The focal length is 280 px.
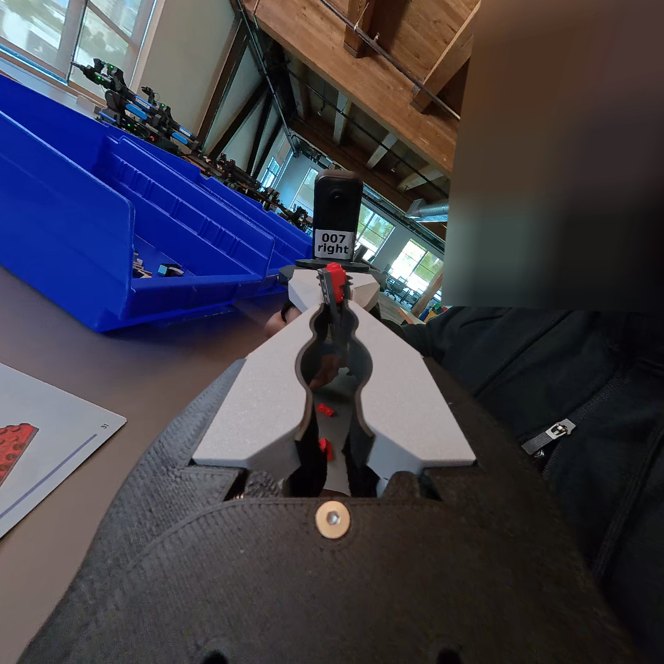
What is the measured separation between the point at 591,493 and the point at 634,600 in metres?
0.050

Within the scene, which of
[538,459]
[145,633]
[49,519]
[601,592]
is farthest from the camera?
[538,459]

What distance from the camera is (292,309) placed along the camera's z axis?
223 millimetres

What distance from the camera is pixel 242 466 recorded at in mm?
63

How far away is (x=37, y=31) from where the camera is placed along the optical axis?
2.264 m

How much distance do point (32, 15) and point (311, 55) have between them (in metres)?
3.108

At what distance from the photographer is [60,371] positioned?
6.55 inches

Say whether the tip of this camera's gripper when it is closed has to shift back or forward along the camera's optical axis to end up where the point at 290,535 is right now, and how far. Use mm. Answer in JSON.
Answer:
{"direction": "back", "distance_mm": 104}

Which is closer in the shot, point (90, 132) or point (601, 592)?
point (601, 592)

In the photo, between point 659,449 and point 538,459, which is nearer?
point 659,449

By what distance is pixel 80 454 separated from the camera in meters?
0.137

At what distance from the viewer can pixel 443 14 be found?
297.5 cm

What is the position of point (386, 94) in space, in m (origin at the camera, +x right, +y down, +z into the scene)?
(0.821, -3.556, 4.173)

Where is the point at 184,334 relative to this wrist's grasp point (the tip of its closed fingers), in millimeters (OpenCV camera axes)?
(-140, 19, 112)

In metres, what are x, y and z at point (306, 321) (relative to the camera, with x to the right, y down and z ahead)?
(-0.010, -0.004, 0.114)

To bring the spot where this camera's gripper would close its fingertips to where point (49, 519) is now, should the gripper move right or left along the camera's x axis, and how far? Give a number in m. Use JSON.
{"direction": "left", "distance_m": 0.114}

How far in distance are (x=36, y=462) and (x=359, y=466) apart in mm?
202

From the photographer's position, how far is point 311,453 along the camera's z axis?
22.0 cm

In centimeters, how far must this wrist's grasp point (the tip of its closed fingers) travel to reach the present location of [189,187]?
33.2

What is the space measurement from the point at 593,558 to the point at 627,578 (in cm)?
1.5

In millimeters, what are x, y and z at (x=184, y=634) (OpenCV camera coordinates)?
(-20, 42, 39)

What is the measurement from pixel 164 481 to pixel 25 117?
0.462m

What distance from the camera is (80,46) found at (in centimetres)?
260.0

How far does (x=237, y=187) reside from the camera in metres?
4.456

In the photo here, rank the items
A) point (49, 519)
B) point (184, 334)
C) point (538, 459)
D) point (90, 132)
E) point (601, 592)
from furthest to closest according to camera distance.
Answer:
point (90, 132), point (184, 334), point (538, 459), point (601, 592), point (49, 519)

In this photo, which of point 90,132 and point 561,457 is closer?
point 561,457

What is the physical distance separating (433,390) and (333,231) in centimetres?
23.0
